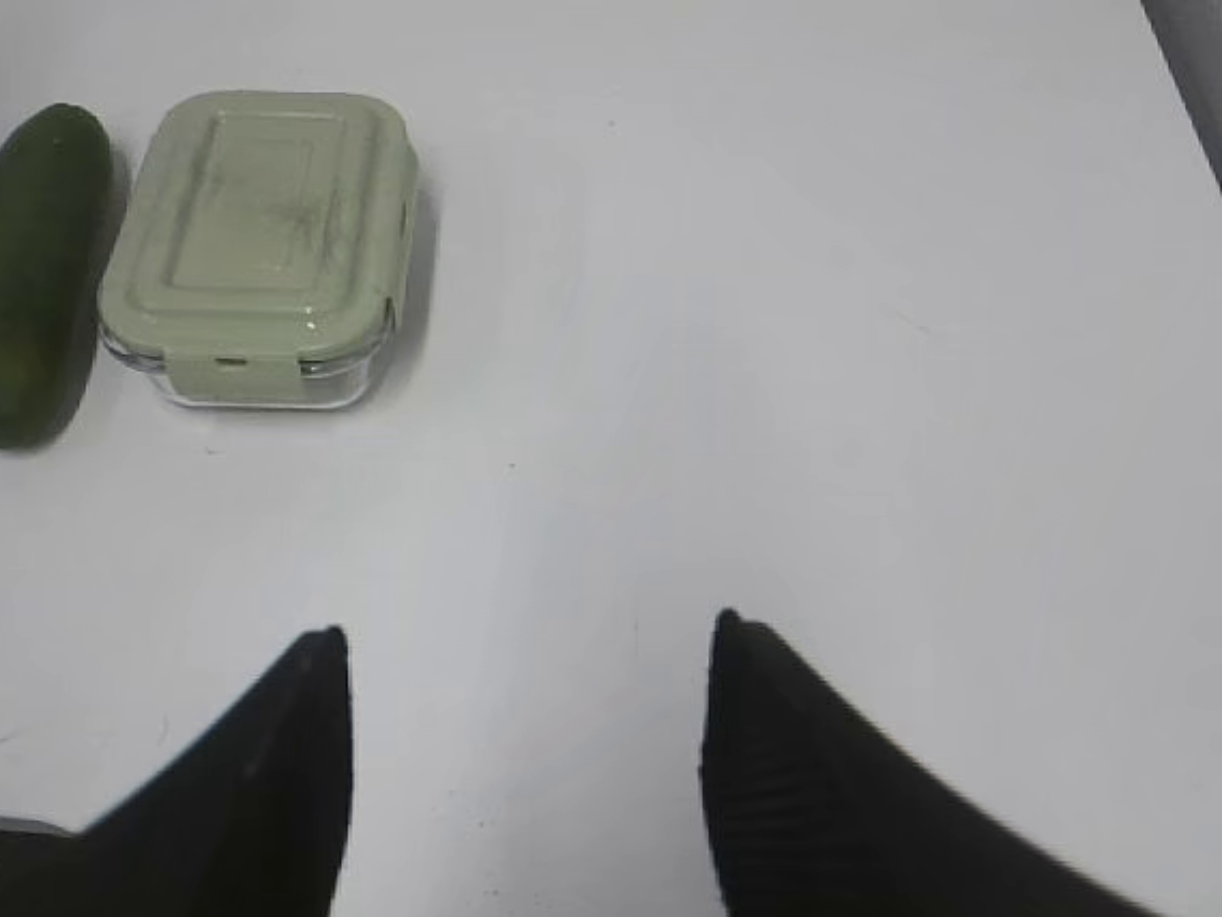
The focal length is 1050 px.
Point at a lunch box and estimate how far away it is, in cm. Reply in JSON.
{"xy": [267, 241], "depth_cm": 38.3}
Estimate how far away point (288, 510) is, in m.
0.389
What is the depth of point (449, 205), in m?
0.482
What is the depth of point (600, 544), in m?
0.382
